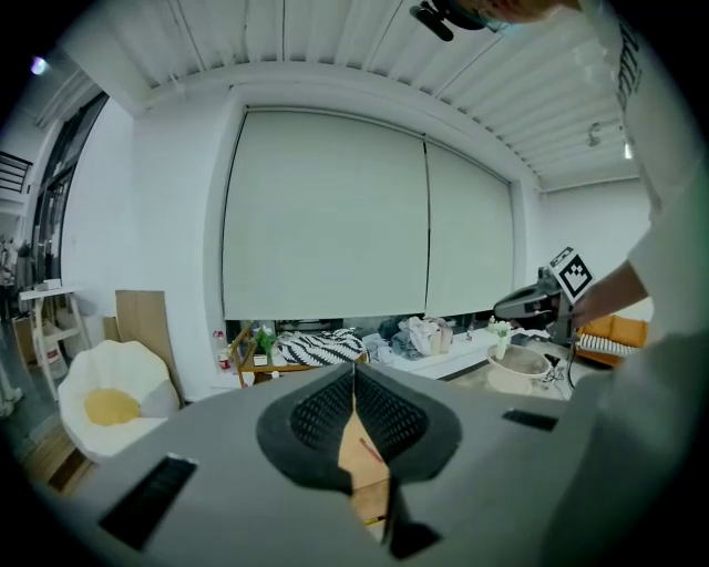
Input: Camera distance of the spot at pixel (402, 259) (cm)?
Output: approx. 146.0 cm
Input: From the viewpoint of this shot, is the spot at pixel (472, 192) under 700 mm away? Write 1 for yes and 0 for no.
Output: 0
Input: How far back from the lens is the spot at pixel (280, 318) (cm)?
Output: approx. 122.3 cm
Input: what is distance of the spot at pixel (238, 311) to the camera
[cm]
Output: approx. 113.2 cm
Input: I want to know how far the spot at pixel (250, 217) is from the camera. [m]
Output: approx. 1.095 m
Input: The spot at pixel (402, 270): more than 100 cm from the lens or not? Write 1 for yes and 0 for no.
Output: 1
